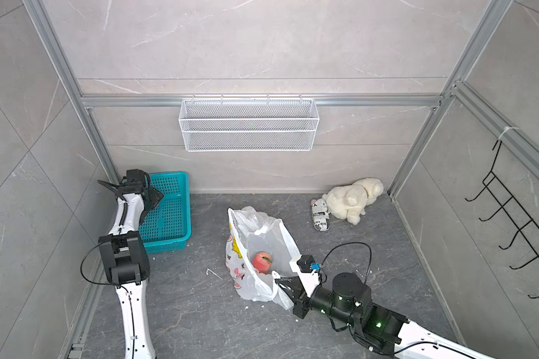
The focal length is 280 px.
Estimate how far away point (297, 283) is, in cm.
63.6
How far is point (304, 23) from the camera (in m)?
0.774
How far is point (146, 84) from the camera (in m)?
0.906
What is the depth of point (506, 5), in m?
0.726
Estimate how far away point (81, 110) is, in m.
0.938
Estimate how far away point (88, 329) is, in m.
0.877
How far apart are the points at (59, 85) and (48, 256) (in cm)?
51.7
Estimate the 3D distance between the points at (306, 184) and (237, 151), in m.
0.351
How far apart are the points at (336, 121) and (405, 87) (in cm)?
22.7
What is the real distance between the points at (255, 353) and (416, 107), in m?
0.961
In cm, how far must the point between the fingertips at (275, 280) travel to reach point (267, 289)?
4.4
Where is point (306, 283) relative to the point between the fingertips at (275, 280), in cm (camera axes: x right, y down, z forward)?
6.0, -1.3, -9.0
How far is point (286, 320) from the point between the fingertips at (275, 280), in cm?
23.6
